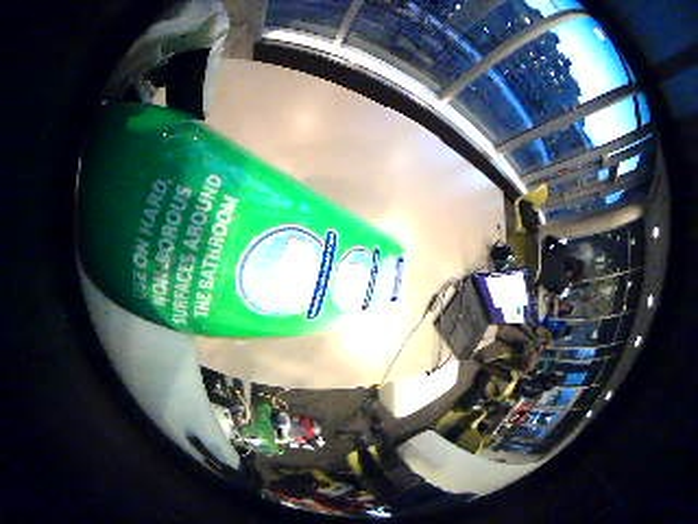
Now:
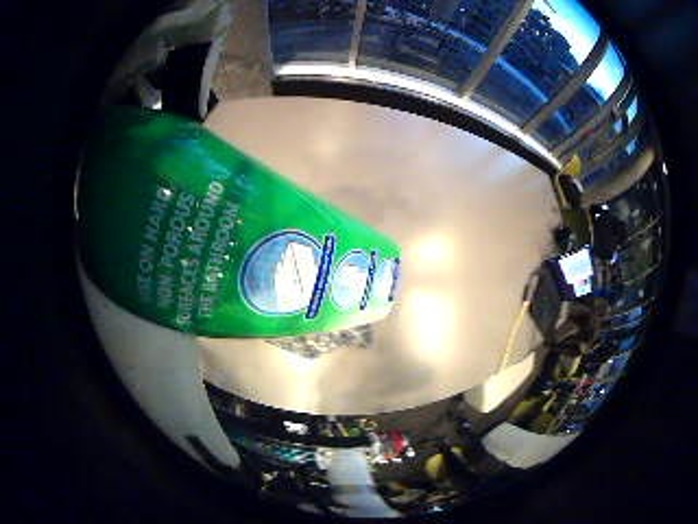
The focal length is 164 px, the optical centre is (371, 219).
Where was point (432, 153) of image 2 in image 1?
[353, 132]
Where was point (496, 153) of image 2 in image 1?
[439, 152]
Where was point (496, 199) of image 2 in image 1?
[417, 195]
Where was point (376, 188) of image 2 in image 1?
[273, 153]
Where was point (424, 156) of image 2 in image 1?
[341, 132]
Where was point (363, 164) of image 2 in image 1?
[272, 129]
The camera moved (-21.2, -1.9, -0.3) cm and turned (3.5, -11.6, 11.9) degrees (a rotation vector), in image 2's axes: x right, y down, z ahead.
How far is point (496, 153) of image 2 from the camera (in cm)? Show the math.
In image 1: (439, 152)
Lens distortion: too large to triangulate
Estimated depth ≈ 59.7 cm
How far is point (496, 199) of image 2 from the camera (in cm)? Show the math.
In image 1: (417, 195)
Lens distortion: too large to triangulate
Estimated depth ≈ 50.3 cm
